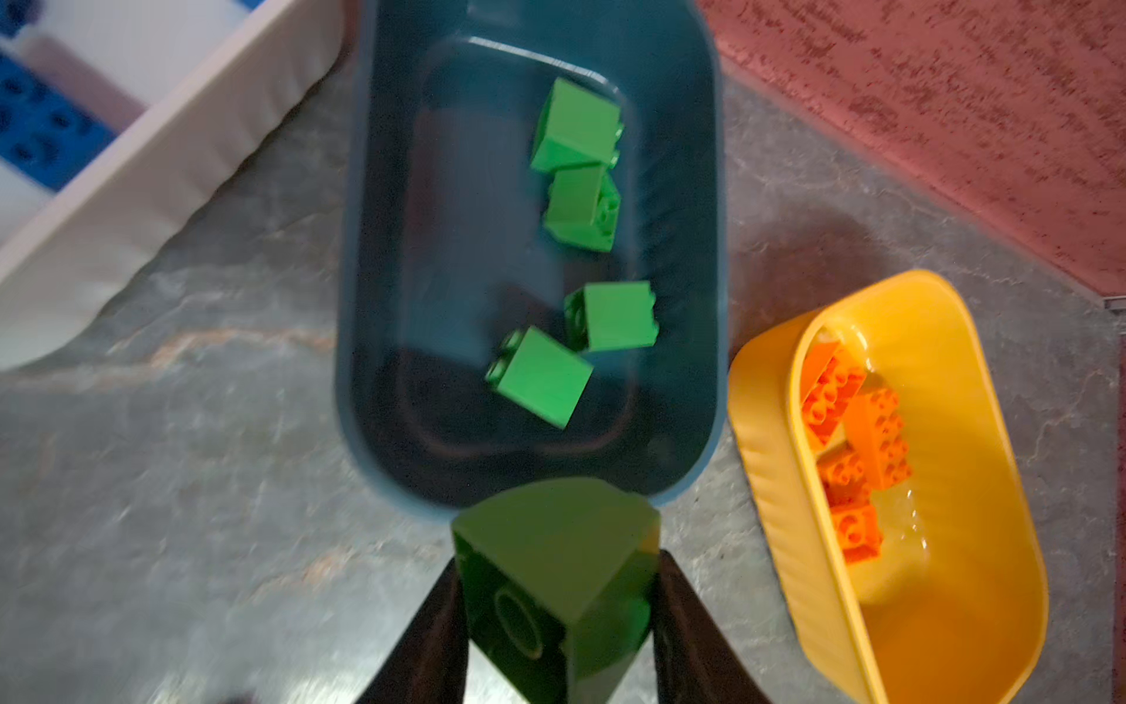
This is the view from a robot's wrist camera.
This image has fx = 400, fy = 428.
Prompt: To pan the camera from the green brick at <537, 372> toward the stray orange brick at <854, 521>, which way should it turn, right or left?
Response: Right.

Prompt: From the camera's view, does putting your hand on the right side of the green brick at <537, 372> and pushing move the green brick at <537, 372> toward the stray orange brick at <854, 521>?
Response: No.

Prompt: To centre the yellow tub at <924, 624>, which direction would be counterproductive to pan, left or right?
Response: Left.

Prompt: Someone directly in front of the camera, looking back at it, wants to face the yellow tub at <924, 624>. Should they turn left or right?
Response: Left.

